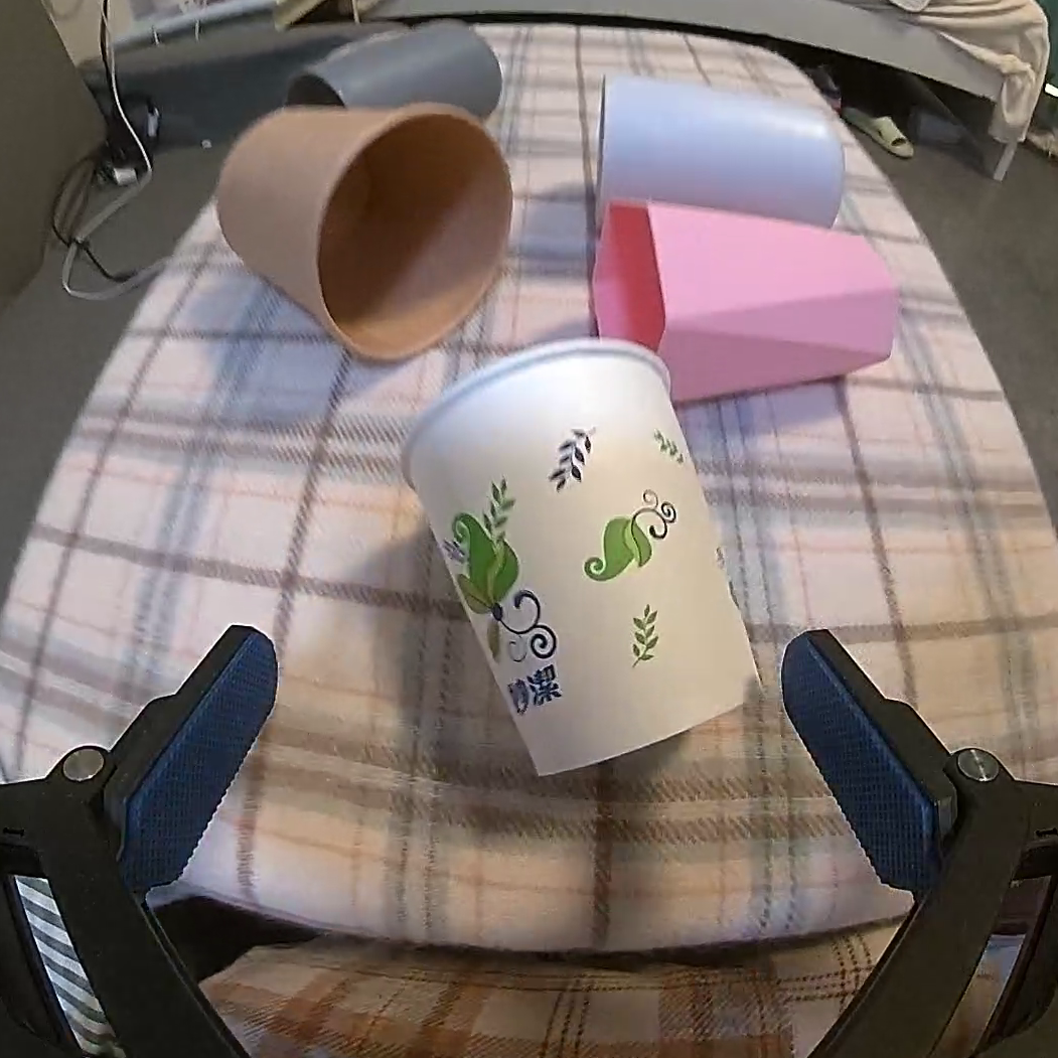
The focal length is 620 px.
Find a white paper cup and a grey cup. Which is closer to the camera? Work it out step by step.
White paper cup: pixel (585, 563), depth ≈ 11.4 cm
Grey cup: pixel (400, 69), depth ≈ 25.5 cm
Depths: 11.4 < 25.5
Closer: white paper cup
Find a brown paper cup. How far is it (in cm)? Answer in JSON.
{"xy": [374, 228], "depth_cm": 25.5}
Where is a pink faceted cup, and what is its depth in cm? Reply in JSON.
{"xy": [751, 293], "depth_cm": 16.4}
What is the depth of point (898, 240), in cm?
26.7
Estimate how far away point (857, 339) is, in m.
0.181
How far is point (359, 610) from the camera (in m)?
0.168
